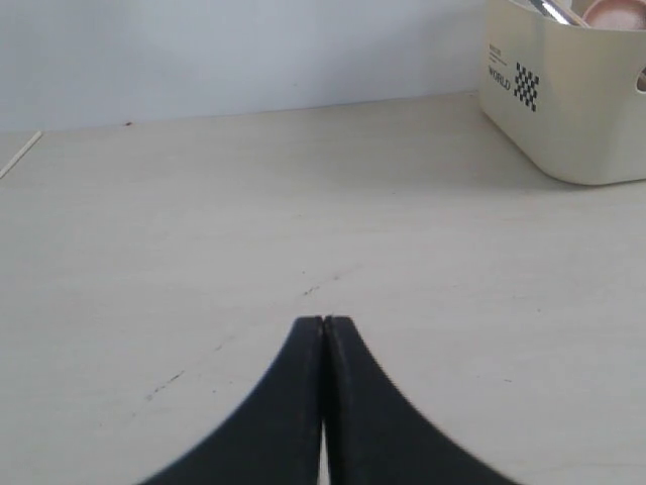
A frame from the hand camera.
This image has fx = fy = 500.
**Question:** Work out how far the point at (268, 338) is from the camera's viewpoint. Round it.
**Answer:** 34 cm

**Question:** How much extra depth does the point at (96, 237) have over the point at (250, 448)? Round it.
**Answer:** 40 cm

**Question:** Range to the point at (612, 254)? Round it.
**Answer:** 38 cm

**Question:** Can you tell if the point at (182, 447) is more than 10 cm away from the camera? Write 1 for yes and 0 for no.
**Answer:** 1

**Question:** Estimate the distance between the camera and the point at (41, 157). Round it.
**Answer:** 61 cm

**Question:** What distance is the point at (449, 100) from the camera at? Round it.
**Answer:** 64 cm

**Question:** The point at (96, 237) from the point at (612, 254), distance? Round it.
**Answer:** 44 cm

